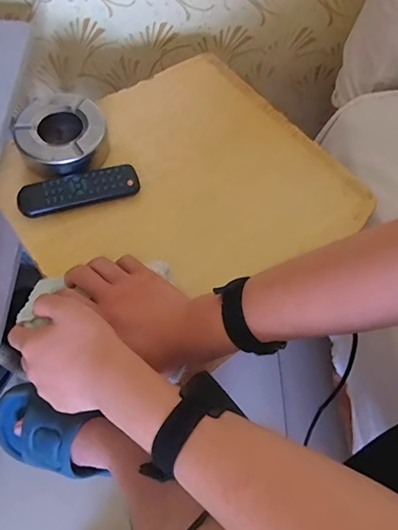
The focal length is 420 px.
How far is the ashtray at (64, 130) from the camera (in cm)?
53.4
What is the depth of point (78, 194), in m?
0.50
